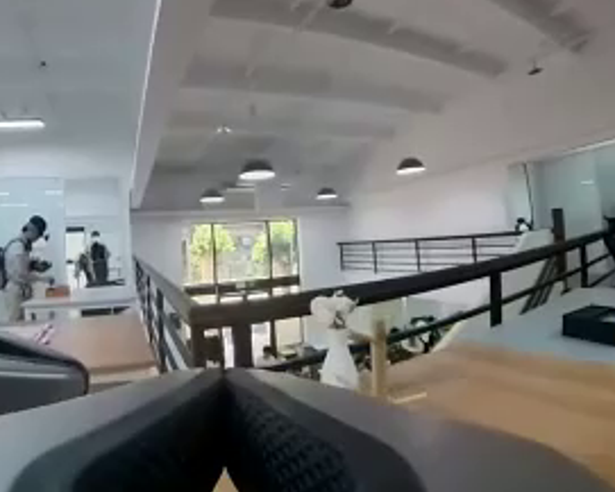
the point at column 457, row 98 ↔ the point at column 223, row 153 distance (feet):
16
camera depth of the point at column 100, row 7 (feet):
9
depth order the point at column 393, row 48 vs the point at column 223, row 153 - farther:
point at column 223, row 153
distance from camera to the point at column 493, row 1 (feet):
10
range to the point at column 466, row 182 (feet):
22
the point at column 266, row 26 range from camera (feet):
12
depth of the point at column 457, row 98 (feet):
21
